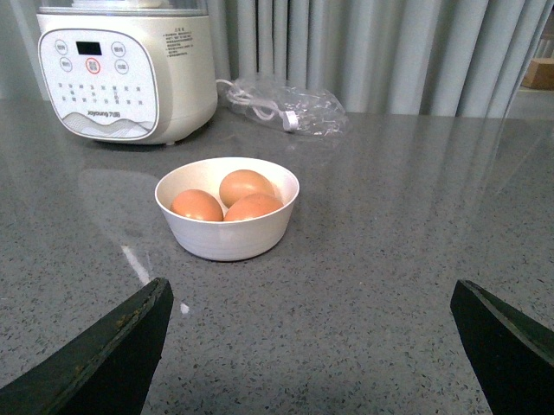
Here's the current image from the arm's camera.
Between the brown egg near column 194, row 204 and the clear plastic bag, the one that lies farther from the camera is the clear plastic bag.
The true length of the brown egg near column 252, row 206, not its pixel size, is 4.4 cm.
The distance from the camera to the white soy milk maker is 40.7 cm.
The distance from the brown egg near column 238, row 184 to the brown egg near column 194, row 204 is 5.1 cm.
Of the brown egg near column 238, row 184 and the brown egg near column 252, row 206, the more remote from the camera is the brown egg near column 238, row 184.
